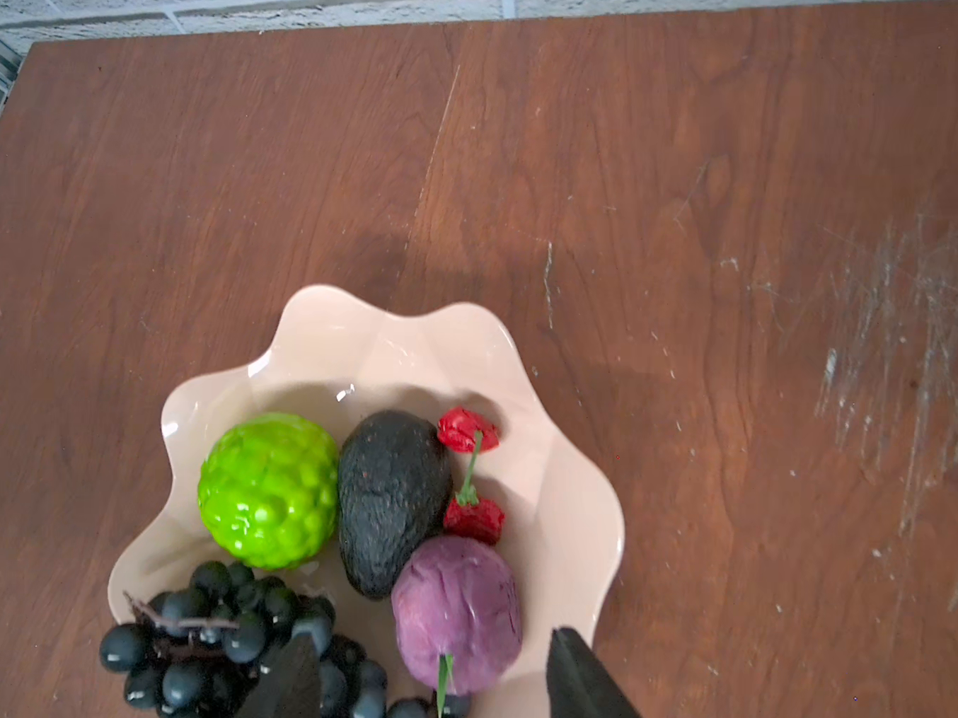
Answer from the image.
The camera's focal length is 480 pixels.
(1) Determine the axial distance between the fingertips and the pale pink fruit bowl @ (x=370, y=316). No need to be exact.
Solution: 7 inches
(2) Determine whether the purple fruit @ (x=455, y=610) or the black avocado @ (x=391, y=500) is closer to the gripper's fingertip.
Solution: the purple fruit
(3) Operator question: is the pale pink fruit bowl @ (x=370, y=316) to the gripper's left in this view?
Solution: yep
